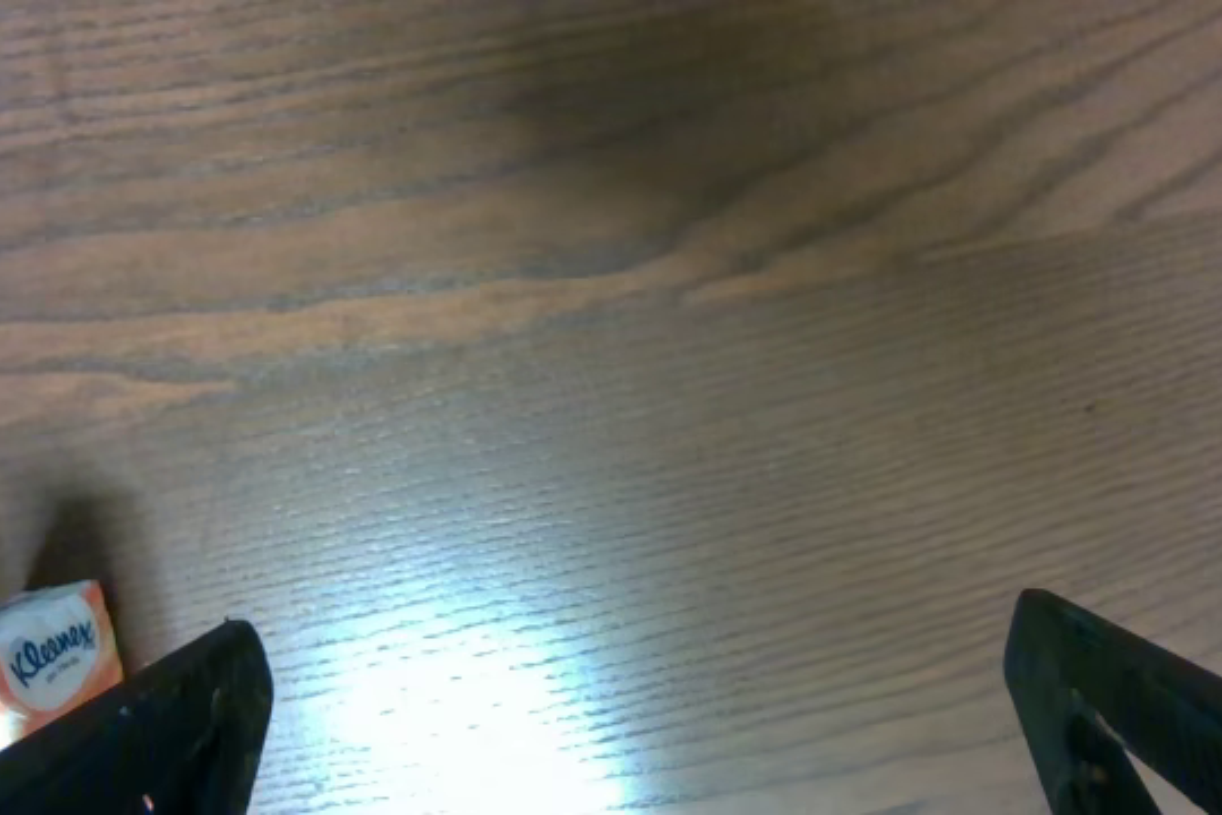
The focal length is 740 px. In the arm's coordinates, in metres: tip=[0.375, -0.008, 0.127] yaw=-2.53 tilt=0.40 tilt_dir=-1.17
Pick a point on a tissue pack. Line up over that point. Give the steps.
Tissue pack: at (14, 657)
Going straight down, the gripper lands at: (581, 501)
Offset right in the picture ≈ -0.140 m
Offset up in the picture ≈ -0.031 m
Picture right, in the arm's axes = (cos(yaw), sin(yaw)) = (cos(-2.53), sin(-2.53)) = (-0.819, -0.574)
Picture up, in the arm's axes = (-sin(yaw), cos(yaw)) = (0.574, -0.819)
Move = offset right · picture right + offset up · picture up = -0.140 · (-0.819, -0.574) + (-0.031) · (0.574, -0.819) = (0.097, 0.106) m
Target = tip + move = (0.375, -0.008) + (0.097, 0.106) = (0.472, 0.098) m
Length of the move = √(0.097² + 0.106²) = 0.144 m
Already lined up (within 0.02 m)? 0.144 ≥ 0.02, so no
